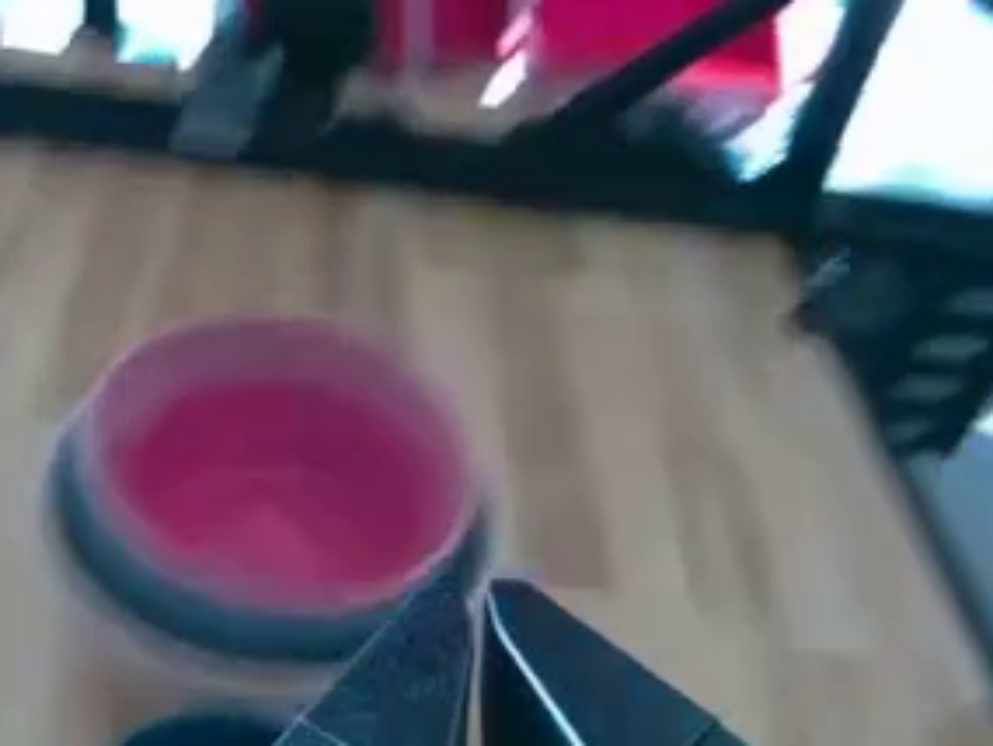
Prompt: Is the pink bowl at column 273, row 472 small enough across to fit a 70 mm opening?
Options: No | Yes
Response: No

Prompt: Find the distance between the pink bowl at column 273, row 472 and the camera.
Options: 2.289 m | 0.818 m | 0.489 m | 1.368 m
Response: 0.489 m

